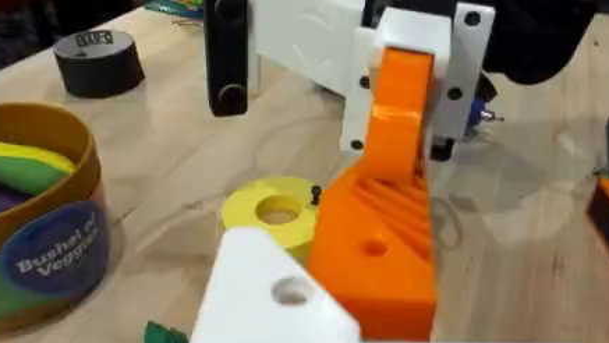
I want to know how far the holder located at (14, 234) is from the camera. Use m. Roughly is fine. Number only. 0.30
How far apart are pixel (290, 297) and the holder located at (14, 234) in real space, point to point in m? Roughly is fine. Number only. 0.22
Quick one: depth of pixel (478, 307) in m? Roughly is fine. Number only. 0.34
how far away is pixel (446, 186) from pixel (80, 39)
Use m. Roughly is fine. Number only. 0.46
Work out how far pixel (329, 339) is from pixel (17, 134). Use m. Roughly is fine. Number only. 0.34
please estimate depth for pixel (329, 339)
Use m. Roughly is fine. Number only. 0.14
